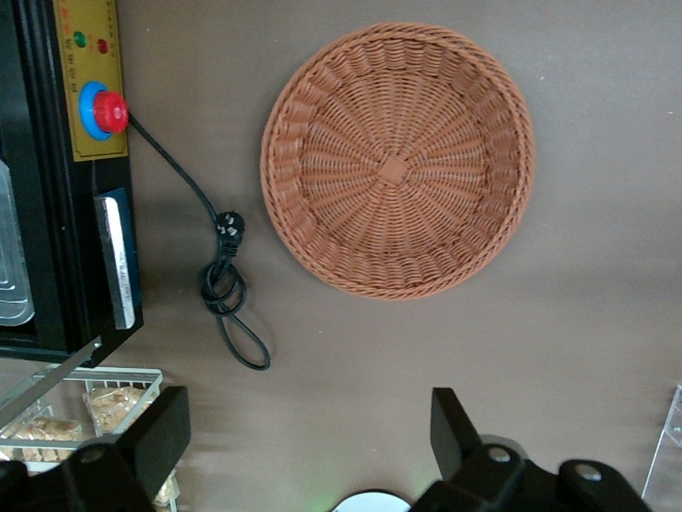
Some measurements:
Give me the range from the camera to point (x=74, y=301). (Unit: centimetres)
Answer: About 43.7cm.
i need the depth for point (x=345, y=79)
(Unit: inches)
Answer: About 18.0in.
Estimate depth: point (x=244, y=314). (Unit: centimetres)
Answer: About 57.0cm.
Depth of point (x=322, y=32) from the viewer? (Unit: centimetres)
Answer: About 45.9cm.
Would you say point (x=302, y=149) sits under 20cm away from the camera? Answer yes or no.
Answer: No.
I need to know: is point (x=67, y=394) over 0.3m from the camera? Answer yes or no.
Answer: Yes.
